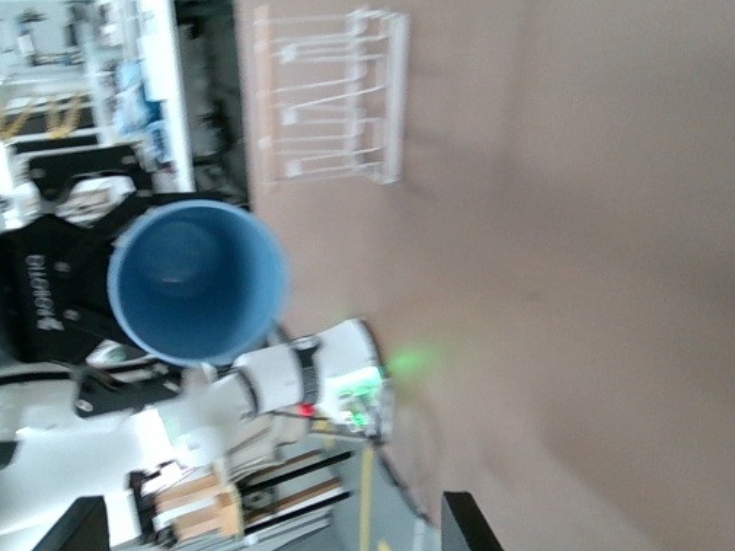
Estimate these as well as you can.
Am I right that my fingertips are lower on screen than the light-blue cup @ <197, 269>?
Yes.
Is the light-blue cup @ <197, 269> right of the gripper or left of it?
Left.
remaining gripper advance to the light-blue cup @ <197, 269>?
102 millimetres.
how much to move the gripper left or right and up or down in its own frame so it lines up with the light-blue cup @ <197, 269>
41 millimetres to the left / 61 millimetres up.
